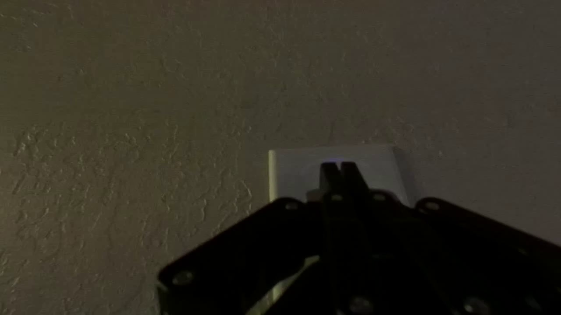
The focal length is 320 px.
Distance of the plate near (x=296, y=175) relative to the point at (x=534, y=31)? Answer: Around 10.1 inches
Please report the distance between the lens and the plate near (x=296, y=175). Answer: Around 7.8 inches
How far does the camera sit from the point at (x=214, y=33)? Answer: Around 11.3 inches
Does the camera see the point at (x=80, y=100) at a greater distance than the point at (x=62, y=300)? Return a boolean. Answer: True
